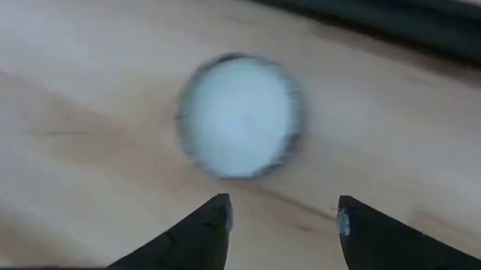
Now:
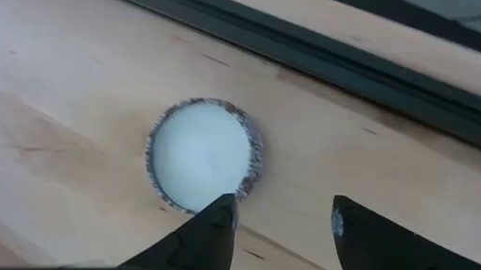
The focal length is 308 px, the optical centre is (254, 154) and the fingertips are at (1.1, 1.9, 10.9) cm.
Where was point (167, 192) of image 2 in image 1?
[202, 157]
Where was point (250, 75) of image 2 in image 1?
[283, 33]
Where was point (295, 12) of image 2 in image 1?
out of view
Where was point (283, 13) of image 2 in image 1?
out of view
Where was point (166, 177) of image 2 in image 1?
[200, 140]
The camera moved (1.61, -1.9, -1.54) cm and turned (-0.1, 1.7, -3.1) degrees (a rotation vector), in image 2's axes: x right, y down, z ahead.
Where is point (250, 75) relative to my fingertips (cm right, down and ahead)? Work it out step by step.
Match in image 1: (283, 33)
Lens distortion: small
With the camera's turn undone = (283, 33) rotated by (0.1, -1.7, 3.1) degrees = (280, 34)
Parallax in y = 34 − 75 = -41 px
Pixels from centre = 34 − 154 = -120 px
Depth = (focal length × move down − pixels from centre × move ahead) ÷ parallax = (308 × (-1.9) − (-120) × (-1.54)) ÷ (-41) = (-585.2 − 184.8) ÷ (-41) = -770 ÷ (-41) = 18.8 cm
Right of the camera = (x − centre x) × depth ÷ focal length = (250 − 254) × 18.8 ÷ 308 = -0.2 cm
Down from the camera = (y − centre y) × depth ÷ focal length = (75 − 154) × 18.8 ÷ 308 = -4.8 cm
Offset = (right, down, depth) − fingertips = (-0.2, -4.8, 18.8) − (1.1, 1.9, 10.9) = (-1.3, -6.7, 7.9) cm
Between the fingers? no
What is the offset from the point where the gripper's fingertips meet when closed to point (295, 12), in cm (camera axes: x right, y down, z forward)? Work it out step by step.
Match in image 1: out of view, so can't triangulate
Depth by eye ≈ 16.9 cm
Right of the camera = (x − centre x) × depth ÷ focal length = (295 − 254) × 16.9 ÷ 308 = 2.2 cm
Down from the camera = (y − centre y) × depth ÷ focal length = (12 − 154) × 16.9 ÷ 308 = -7.8 cm
Offset = (right, down, depth) − fingertips = (2.2, -7.8, 16.9) − (1.1, 1.9, 10.9) = (1.1, -9.7, 6.0) cm
Between the fingers? no
